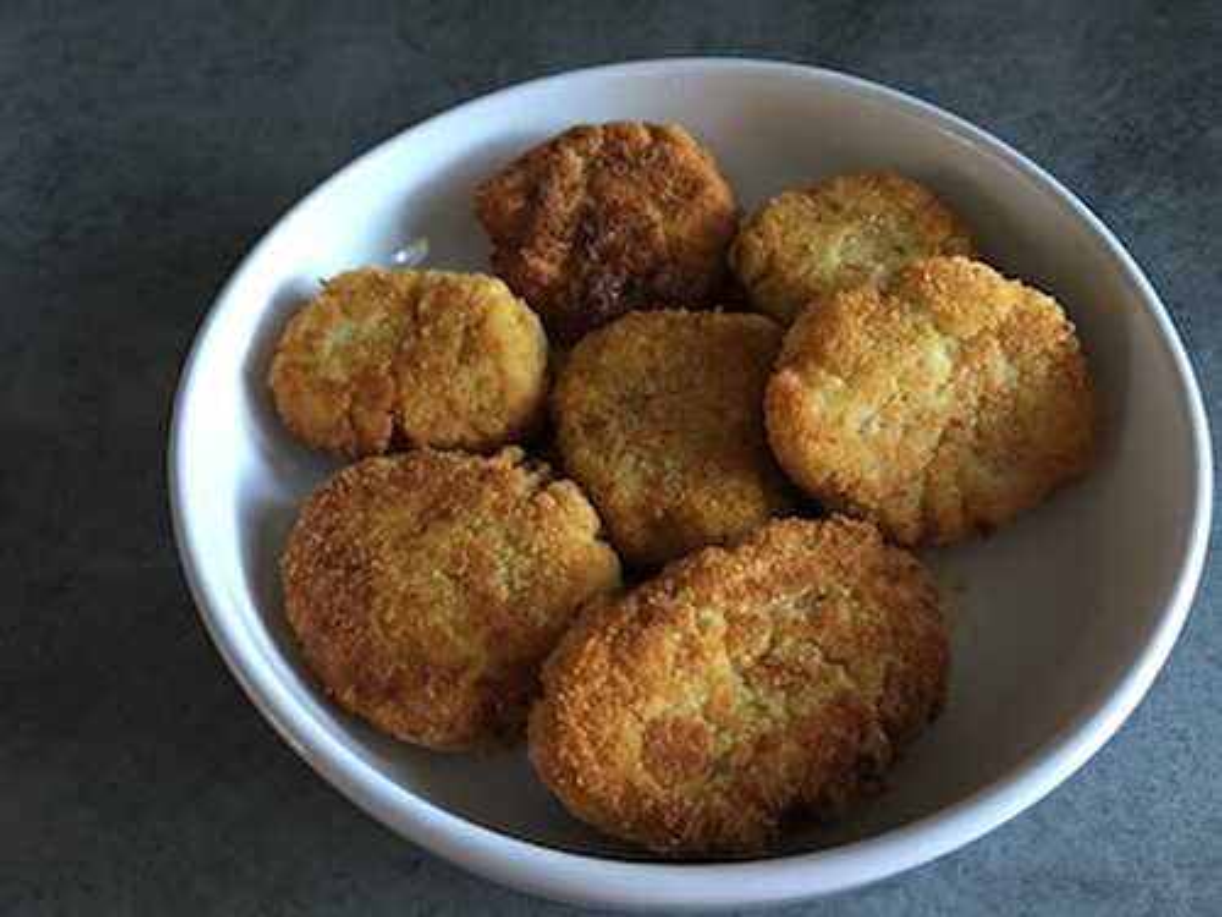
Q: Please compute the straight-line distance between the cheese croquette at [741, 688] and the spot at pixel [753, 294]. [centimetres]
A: About 10.6 centimetres.
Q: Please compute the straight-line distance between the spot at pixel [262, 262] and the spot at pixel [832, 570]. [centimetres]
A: About 14.6 centimetres.
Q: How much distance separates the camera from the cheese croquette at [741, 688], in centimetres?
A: About 47.3 centimetres.
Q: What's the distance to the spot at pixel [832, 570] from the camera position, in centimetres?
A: About 48.8 centimetres.
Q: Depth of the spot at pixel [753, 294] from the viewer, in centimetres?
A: About 54.5 centimetres.
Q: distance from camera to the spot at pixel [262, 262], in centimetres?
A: About 54.5 centimetres.
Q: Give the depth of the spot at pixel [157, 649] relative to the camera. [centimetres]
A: About 53.8 centimetres.
